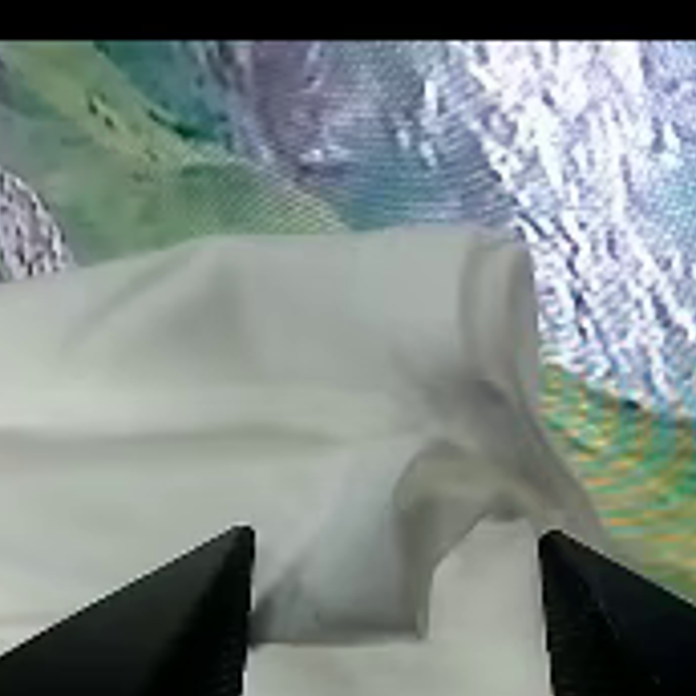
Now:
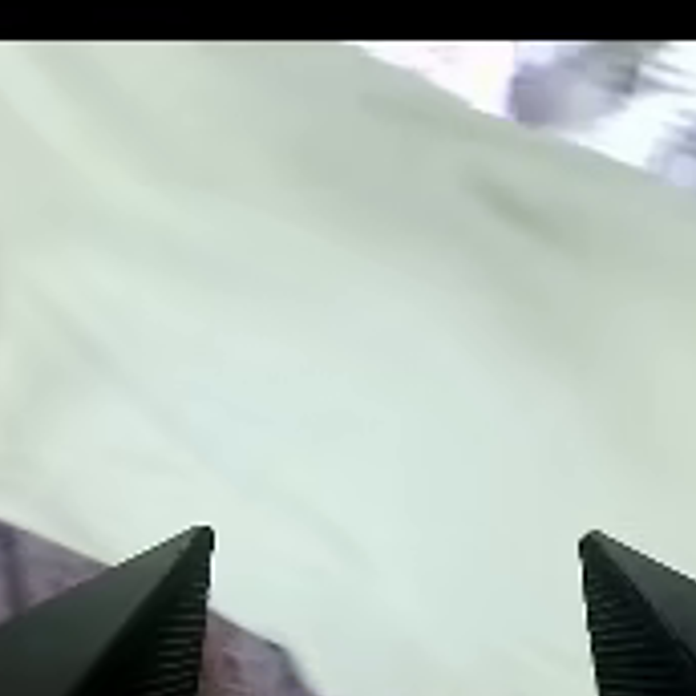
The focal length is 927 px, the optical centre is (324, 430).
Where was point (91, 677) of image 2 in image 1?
on the gripper
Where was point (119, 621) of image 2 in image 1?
on the gripper
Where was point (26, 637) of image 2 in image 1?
on the gripper
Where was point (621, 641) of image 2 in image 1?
on the gripper
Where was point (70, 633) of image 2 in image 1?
on the gripper
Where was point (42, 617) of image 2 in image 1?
on the gripper
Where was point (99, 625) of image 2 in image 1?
on the gripper
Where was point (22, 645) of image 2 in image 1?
on the gripper
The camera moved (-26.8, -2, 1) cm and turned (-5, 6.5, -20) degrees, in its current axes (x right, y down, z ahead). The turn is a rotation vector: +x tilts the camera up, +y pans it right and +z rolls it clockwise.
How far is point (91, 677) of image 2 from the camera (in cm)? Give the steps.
In image 1: it moves with the camera, so can't triangulate
Depth by eye ≈ 12.6 cm
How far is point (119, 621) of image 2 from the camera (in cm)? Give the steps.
In image 1: it moves with the camera, so can't triangulate
Depth by eye ≈ 13.4 cm
